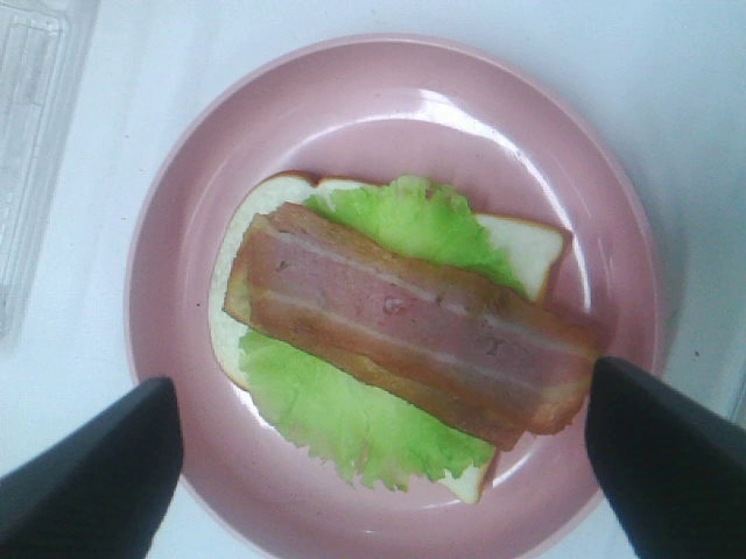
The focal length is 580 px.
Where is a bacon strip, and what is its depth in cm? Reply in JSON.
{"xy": [457, 344], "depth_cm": 21.3}
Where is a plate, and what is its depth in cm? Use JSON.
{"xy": [371, 107], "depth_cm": 24.5}
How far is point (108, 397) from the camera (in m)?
0.28
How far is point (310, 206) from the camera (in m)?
0.23
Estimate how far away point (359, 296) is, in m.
0.22
